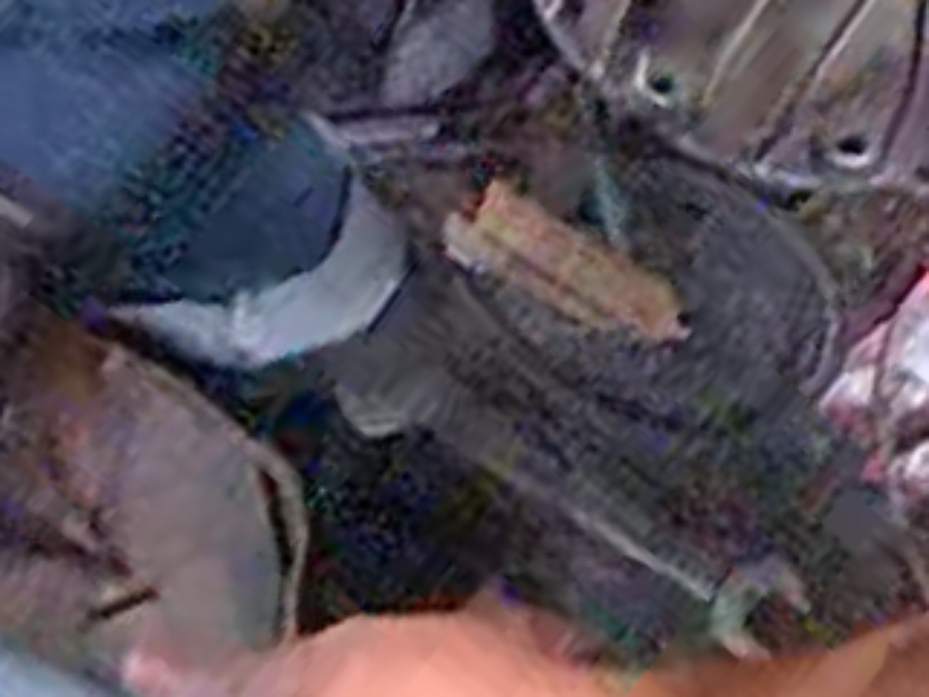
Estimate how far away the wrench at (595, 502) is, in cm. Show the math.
Edge pixels: (340, 388), (752, 619)
Actual size across the line of sight ≈ 22.1 cm
Apparent size = √((752 − 340)² + (619 − 388)²) = 472 px
Focal length ≈ 1670 px
Depth = focal length × actual size / apparent size = 1670 × 22.1 / 472 = 78.2 cm
